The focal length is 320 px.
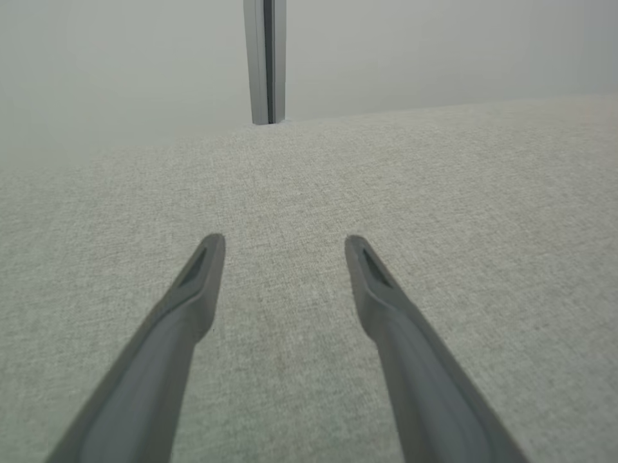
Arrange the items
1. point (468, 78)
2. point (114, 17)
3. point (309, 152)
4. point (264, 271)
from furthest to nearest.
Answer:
point (468, 78), point (114, 17), point (309, 152), point (264, 271)

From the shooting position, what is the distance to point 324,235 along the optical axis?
0.17 meters

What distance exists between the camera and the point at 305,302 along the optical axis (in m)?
0.14

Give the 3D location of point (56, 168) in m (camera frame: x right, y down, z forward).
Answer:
(-0.199, -0.049, 0.234)

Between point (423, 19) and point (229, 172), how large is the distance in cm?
51.6

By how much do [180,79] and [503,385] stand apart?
549mm

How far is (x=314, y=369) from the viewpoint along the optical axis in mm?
120

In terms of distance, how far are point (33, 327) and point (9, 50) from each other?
0.49 m

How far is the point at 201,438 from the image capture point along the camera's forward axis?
0.10 m

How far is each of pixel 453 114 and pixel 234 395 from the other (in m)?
0.31

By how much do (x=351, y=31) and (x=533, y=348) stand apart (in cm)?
54.5

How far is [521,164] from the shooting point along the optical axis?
23.3 centimetres

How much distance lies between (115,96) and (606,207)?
0.60 metres

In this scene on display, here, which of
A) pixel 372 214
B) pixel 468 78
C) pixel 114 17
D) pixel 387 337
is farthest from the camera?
pixel 468 78

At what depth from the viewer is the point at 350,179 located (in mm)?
212

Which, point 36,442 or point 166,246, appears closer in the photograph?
point 36,442

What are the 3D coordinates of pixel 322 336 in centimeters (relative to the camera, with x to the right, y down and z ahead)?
(0.6, 4.3, 12.9)

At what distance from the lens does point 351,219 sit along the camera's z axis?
0.591 feet

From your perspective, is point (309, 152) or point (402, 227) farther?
point (309, 152)

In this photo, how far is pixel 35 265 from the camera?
0.15 m

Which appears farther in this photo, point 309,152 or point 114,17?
point 114,17

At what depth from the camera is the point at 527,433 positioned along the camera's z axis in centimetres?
10.8

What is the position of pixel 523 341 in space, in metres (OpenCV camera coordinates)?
(0.087, 0.045, 0.131)
